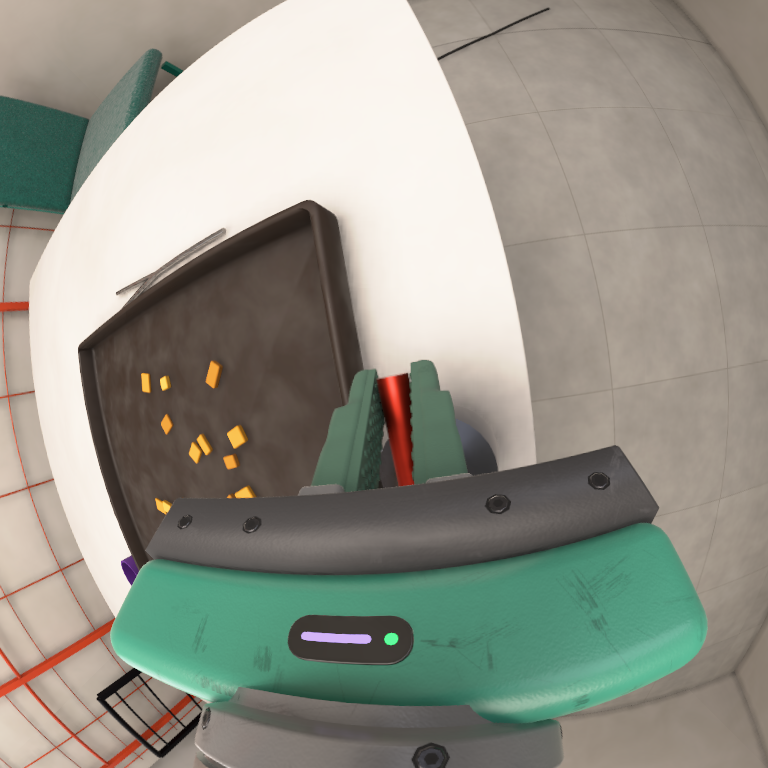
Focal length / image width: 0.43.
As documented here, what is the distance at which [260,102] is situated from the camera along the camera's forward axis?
24.2 centimetres

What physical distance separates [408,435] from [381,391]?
0.070 ft

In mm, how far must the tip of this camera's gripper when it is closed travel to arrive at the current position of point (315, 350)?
113

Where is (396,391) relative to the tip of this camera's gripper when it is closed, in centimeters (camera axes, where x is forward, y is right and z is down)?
(-1.9, -0.1, 0.3)

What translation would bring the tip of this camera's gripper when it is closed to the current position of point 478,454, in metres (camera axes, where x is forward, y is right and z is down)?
(0.016, 0.044, 0.037)

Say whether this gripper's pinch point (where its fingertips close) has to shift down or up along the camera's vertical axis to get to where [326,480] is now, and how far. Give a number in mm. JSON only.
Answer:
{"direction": "down", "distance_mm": 27}

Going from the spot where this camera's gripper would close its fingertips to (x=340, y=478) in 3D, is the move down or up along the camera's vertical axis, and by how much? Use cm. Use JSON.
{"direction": "down", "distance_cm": 2.6}

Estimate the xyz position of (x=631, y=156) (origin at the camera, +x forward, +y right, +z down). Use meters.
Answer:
(0.653, 0.766, -0.704)

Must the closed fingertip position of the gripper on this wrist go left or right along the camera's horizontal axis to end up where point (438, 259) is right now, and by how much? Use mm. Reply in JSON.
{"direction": "right", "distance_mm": 30}

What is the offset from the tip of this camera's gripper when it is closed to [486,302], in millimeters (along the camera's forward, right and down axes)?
(52, 60, -53)

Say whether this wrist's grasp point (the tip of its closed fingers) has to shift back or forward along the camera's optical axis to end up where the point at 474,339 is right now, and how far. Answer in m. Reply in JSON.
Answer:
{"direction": "forward", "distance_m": 0.058}

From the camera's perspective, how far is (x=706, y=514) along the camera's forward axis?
2.268ft

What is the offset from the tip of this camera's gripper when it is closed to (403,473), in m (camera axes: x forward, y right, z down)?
(-0.016, 0.002, 0.038)

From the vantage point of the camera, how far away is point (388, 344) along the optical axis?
0.758 ft

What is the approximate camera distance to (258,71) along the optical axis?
0.238m

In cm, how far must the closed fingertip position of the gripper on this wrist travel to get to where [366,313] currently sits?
9.7

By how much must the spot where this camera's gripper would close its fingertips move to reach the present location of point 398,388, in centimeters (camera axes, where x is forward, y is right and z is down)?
(-1.9, 0.0, 0.2)

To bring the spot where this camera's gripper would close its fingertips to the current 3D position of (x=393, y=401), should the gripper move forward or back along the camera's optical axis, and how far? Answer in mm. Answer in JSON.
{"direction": "back", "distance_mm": 19}

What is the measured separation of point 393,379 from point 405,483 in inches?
1.76
